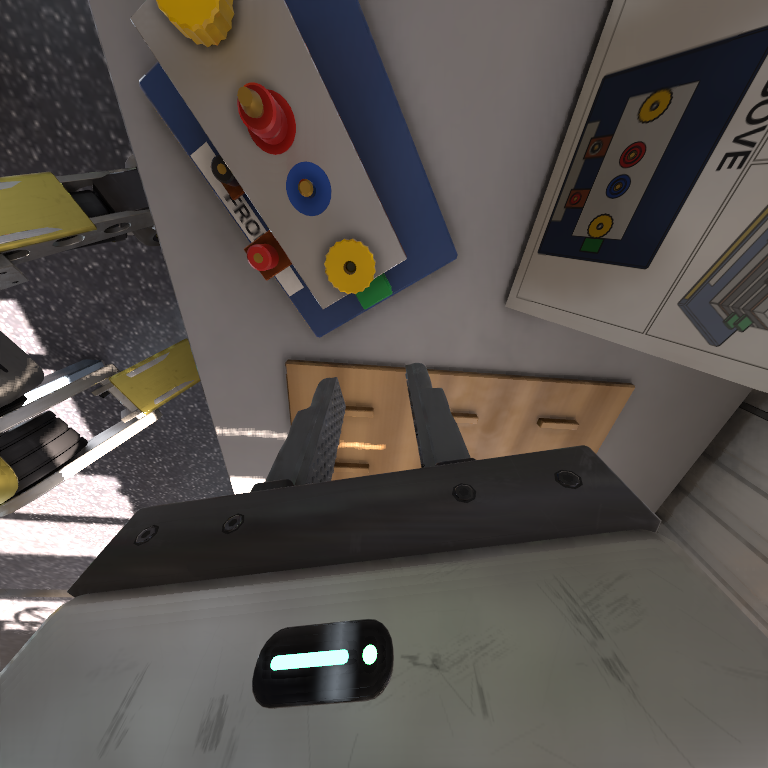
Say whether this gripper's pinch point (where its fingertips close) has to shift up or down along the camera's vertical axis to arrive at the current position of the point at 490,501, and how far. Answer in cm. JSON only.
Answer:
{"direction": "down", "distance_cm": 2.2}

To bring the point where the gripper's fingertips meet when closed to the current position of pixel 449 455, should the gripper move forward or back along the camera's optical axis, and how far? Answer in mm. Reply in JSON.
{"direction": "back", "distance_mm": 69}

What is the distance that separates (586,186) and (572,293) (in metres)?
0.07

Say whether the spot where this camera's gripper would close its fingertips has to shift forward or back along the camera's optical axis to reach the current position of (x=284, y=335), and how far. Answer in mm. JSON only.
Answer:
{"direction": "forward", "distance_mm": 95}

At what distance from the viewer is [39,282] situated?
92.3cm

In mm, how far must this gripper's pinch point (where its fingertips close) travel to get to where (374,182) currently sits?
139

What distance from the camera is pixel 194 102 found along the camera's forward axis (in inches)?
4.70

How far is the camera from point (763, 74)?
117mm

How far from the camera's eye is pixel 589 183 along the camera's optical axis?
0.17 meters

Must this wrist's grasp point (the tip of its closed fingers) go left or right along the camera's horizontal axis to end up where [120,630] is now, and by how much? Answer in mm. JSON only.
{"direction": "left", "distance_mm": 38}

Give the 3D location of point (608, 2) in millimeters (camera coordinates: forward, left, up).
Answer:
(157, -128, 218)

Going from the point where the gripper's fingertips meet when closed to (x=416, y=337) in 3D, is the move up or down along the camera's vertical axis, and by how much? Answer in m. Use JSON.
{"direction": "up", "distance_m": 0.043}

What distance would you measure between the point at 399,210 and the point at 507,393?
0.19 metres

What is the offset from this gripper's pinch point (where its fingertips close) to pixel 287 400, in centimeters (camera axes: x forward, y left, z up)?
(12.8, 9.3, -1.6)

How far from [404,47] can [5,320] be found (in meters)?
1.59

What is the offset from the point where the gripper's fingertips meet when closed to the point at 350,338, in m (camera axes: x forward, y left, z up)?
(0.097, 0.025, 0.042)

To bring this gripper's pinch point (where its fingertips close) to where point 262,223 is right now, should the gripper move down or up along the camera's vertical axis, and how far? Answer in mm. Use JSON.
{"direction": "up", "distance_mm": 114}

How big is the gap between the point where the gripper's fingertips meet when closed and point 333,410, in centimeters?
3.2

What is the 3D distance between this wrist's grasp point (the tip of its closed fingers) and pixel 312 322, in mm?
107

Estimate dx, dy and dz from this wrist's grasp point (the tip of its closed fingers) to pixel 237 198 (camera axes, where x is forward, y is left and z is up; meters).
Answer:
(0.024, 0.088, 0.120)
